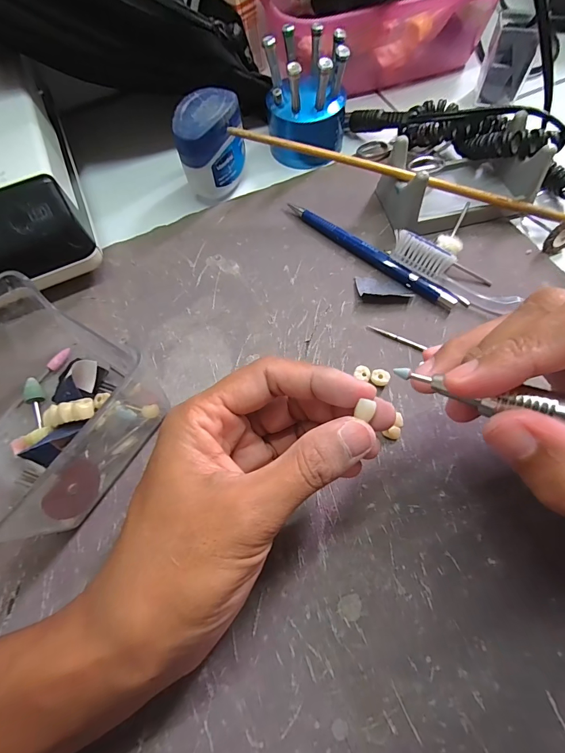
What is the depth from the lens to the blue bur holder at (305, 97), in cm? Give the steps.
Opposite edges: (292, 25), (303, 170)
True span across the line of sight: about 10.8 cm
Span in pixels = sqrt((303 - 292)^2 + (170 - 25)^2) = 145 px
Focal length: about 370 px
Distance = focal length * true span / span in pixels = 370 * 10.8 / 145 = 27.6 cm
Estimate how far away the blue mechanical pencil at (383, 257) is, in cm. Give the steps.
Opposite edges: (288, 204), (465, 306)
True span across the line of sight: about 13.7 cm
Span in pixels = sqrt((465 - 288)^2 + (306 - 204)^2) = 204 px
Distance = focal length * true span / span in pixels = 370 * 13.7 / 204 = 24.8 cm
